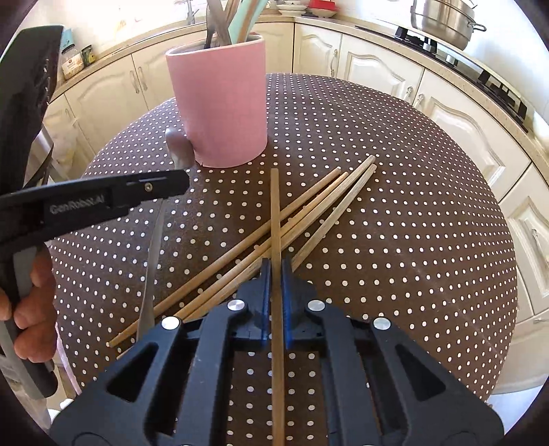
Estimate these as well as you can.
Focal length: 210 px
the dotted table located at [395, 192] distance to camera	174 mm
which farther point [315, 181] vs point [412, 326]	point [315, 181]
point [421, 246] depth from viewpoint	142 mm
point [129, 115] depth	855 mm
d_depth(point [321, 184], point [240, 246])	31 mm
